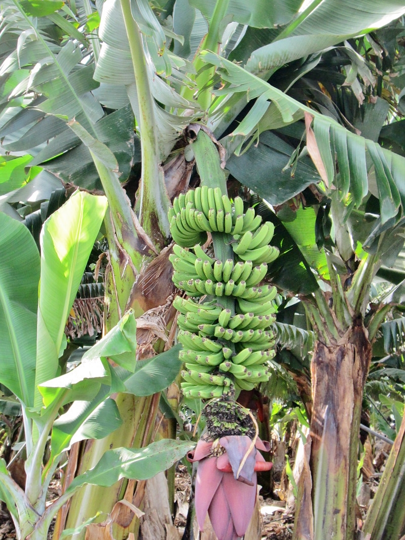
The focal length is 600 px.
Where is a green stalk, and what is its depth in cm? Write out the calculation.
Position in the image: (213, 180)
Endpoints: (201, 130), (232, 311)
Size in the image = sqrt((232 - 201)**2 + (311 - 130)**2) = 184 px
Physical size ~ 58.7 cm
Depth = focal length * physical size / size in the image = 600 * 58.7 / 184 = 191.4 cm
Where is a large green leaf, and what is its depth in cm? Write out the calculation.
Position in the image: (63, 272)
Endpoints: (35, 402), (82, 191)
Size in the image = sqrt((82 - 35)**2 + (402 - 191)**2) = 216 px
Physical size ~ 70.6 cm
Depth = focal length * physical size / size in the image = 600 * 70.6 / 216 = 196.1 cm
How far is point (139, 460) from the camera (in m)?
1.917
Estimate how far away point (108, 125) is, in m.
2.371
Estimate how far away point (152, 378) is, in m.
2.077
